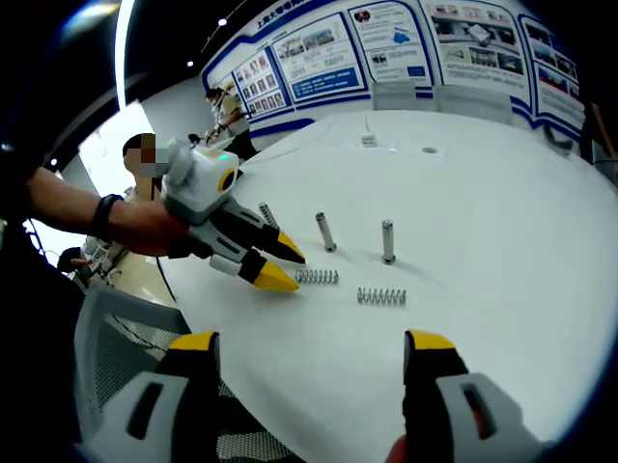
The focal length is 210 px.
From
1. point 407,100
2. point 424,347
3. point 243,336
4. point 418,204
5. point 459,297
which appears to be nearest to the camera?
point 424,347

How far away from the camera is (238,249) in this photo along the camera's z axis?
202mm

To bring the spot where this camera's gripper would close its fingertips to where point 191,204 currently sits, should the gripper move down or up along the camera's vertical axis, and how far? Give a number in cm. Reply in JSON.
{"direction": "up", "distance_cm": 9.3}

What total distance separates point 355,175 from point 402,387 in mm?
390

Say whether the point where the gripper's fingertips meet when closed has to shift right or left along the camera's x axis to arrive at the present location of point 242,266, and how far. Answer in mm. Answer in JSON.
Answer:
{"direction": "left", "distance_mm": 76}

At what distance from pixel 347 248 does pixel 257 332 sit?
15.8cm

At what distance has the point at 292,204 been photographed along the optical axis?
39.8cm

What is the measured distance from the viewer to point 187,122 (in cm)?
329.2

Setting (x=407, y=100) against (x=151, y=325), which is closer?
(x=151, y=325)

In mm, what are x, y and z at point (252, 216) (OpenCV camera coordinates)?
(-75, -28, 246)

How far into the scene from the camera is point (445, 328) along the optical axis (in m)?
0.152

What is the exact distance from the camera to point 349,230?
29.6cm

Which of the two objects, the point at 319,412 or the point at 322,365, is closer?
the point at 319,412

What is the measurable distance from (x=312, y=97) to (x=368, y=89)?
83.0 centimetres

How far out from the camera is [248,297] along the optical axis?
25.7cm

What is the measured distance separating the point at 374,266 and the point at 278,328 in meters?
0.133

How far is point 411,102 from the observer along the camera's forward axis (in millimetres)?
1395

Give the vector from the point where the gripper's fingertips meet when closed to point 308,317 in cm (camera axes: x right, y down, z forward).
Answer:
(-0.9, 2.5, 8.7)

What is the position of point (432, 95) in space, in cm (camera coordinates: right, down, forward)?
(117.9, -141.4, 137.3)

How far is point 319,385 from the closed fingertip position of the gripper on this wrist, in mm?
79

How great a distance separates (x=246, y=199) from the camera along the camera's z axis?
49.5 cm

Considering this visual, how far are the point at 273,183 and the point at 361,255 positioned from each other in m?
0.344

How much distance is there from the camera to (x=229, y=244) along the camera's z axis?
0.199 metres

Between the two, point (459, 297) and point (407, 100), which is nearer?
point (459, 297)

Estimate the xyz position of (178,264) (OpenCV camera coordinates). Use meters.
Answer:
(-0.299, 0.057, 0.379)

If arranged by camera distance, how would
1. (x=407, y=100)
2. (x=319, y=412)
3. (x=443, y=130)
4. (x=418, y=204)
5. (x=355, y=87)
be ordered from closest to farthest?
(x=319, y=412) < (x=418, y=204) < (x=443, y=130) < (x=407, y=100) < (x=355, y=87)

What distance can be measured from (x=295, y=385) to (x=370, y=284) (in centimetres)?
13.6
